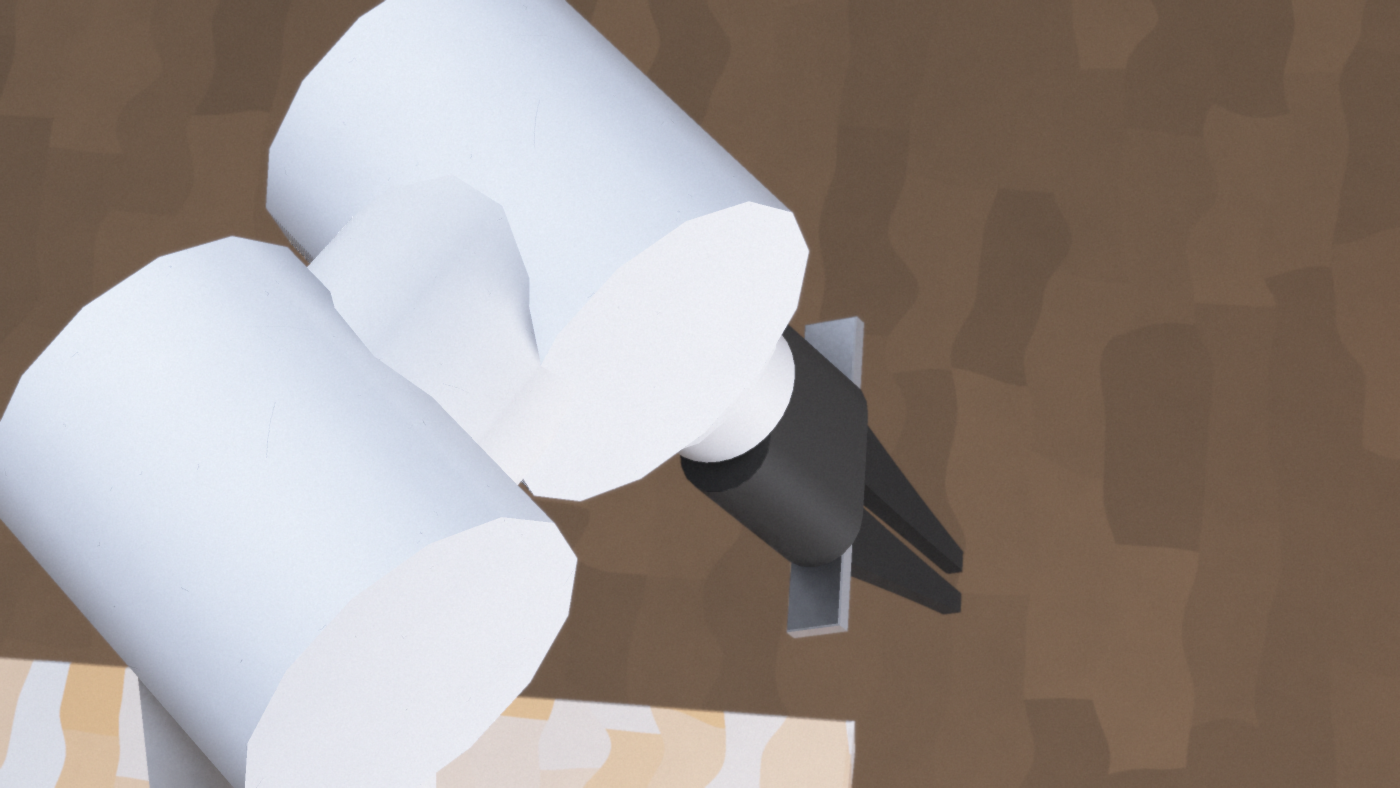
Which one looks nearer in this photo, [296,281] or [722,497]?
[296,281]

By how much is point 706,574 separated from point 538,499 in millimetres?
126

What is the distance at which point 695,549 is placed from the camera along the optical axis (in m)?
2.540

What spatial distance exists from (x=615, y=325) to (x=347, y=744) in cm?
13.3

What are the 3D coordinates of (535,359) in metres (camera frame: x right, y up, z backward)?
(-0.041, 0.009, -0.976)

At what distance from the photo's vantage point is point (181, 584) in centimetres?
90.6

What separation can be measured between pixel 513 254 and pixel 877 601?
1.549 meters

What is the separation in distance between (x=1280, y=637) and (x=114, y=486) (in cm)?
165.4

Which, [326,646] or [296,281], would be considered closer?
[326,646]

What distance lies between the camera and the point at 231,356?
3.029 feet

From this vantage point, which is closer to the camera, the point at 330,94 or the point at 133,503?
the point at 133,503

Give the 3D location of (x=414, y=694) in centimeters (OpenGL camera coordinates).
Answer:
(-6.9, -7.2, -93.5)

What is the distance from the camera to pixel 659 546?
254.3cm

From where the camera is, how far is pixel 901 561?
3.966ft

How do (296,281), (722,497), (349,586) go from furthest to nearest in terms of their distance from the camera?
1. (722,497)
2. (296,281)
3. (349,586)

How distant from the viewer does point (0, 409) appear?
2624 millimetres

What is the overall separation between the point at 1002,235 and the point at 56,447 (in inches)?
70.23

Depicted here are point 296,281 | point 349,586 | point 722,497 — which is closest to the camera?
point 349,586

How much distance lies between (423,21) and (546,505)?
1555mm

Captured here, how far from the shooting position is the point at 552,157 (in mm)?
991

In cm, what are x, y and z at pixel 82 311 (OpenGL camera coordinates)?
(-14.8, 2.0, -93.3)

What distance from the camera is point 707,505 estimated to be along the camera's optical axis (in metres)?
2.559

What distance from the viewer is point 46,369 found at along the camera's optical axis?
0.933 m
